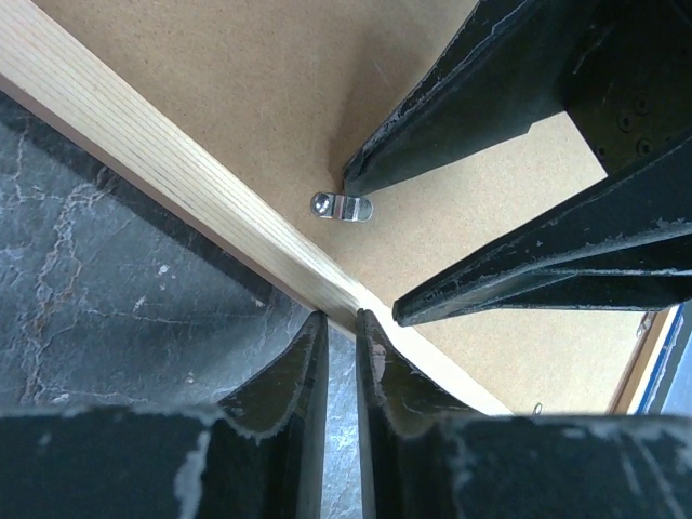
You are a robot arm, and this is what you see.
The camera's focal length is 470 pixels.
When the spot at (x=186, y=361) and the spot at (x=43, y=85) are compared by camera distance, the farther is the spot at (x=186, y=361).
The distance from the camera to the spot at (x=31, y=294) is 11.0 centimetres.
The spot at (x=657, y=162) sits 8.5 centimetres from the camera.
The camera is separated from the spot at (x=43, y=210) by 10.8 centimetres.
